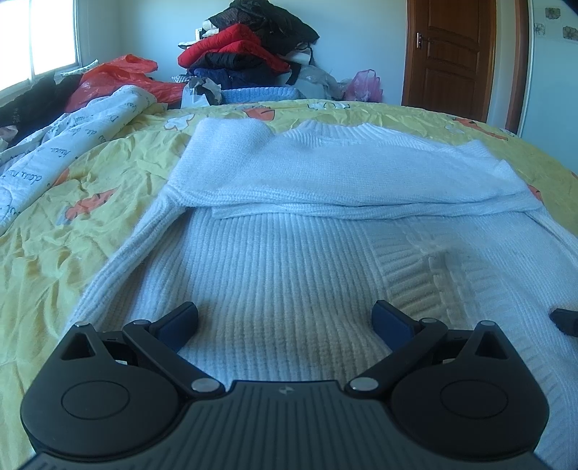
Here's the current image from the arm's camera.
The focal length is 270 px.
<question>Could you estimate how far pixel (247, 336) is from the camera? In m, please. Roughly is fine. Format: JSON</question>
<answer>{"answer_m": 0.13}</answer>
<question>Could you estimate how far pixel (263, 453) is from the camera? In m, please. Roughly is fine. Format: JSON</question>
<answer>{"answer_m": 0.04}</answer>
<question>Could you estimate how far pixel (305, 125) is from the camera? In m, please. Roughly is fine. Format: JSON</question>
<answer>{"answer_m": 0.37}</answer>
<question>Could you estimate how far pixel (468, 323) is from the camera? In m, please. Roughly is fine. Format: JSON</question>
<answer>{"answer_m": 0.13}</answer>
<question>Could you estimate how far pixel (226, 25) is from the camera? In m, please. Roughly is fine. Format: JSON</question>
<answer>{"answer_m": 1.32}</answer>
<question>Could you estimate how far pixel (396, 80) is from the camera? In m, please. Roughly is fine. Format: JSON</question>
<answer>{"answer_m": 1.85}</answer>
